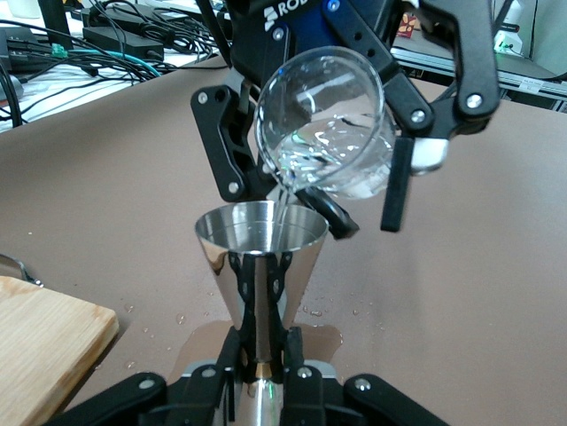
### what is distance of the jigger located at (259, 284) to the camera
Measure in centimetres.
around 11 cm

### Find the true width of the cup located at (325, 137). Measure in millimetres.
around 61 mm

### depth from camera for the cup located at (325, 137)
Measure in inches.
around 6 in

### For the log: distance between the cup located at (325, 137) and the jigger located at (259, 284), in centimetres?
around 7 cm

